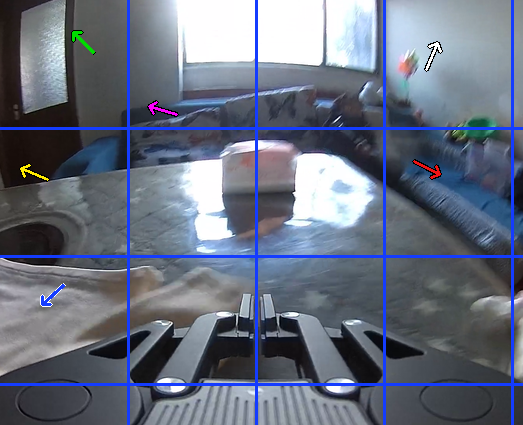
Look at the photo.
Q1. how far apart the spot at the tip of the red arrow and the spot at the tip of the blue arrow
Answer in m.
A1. 1.98 m

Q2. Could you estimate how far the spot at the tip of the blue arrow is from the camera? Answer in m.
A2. 0.19 m

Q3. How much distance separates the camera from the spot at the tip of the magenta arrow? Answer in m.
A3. 1.74 m

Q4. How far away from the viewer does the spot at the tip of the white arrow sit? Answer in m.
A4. 1.82 m

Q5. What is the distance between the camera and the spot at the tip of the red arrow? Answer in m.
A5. 1.60 m

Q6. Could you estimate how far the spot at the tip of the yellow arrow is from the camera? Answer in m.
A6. 1.82 m

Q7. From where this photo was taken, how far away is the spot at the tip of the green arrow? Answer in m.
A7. 1.42 m

